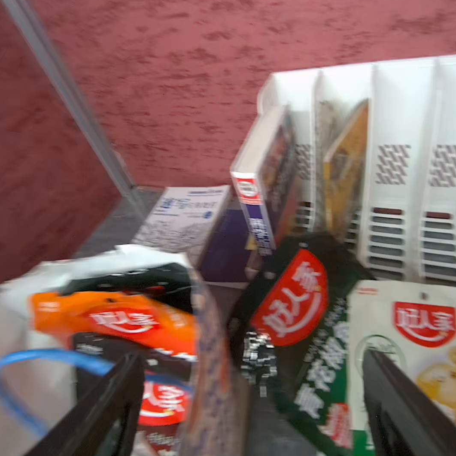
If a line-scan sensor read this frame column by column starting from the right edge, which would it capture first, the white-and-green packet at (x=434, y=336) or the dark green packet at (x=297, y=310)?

the white-and-green packet

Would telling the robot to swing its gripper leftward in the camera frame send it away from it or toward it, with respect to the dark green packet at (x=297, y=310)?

away from it

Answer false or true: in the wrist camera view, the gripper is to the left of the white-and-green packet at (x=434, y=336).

true

